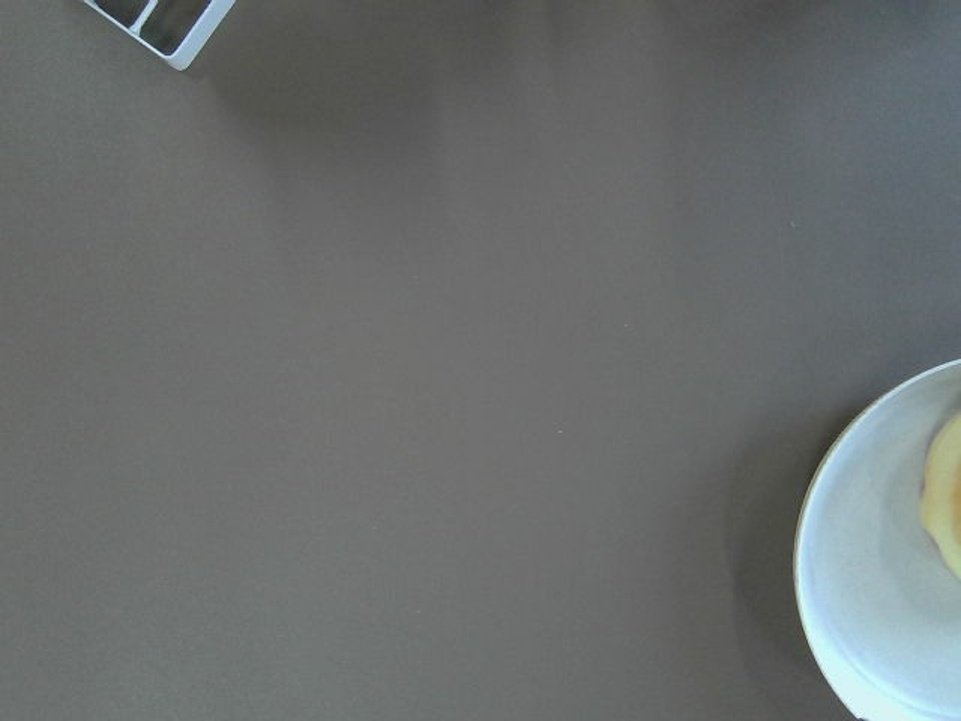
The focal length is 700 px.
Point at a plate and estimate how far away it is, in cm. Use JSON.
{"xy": [879, 597], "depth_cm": 34.3}
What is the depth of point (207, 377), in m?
0.36
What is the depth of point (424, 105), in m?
0.35
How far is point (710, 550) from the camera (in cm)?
34.9
